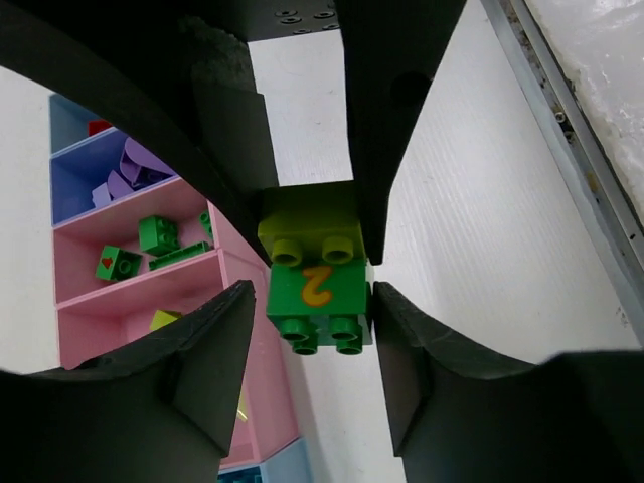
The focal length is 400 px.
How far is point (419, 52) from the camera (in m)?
0.069
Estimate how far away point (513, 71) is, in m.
0.336
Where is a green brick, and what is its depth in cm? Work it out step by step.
Pixel: (157, 231)
Edge pixels: (138, 238), (177, 233)
Size in pixels = √((177 − 138)² + (238 − 233)²) = 39 px
True size ≈ 3.6 cm
Distance = focal length × true size ÷ size in pixels = 400 × 3.6 ÷ 39 = 36.9 cm
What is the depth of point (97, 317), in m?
0.362
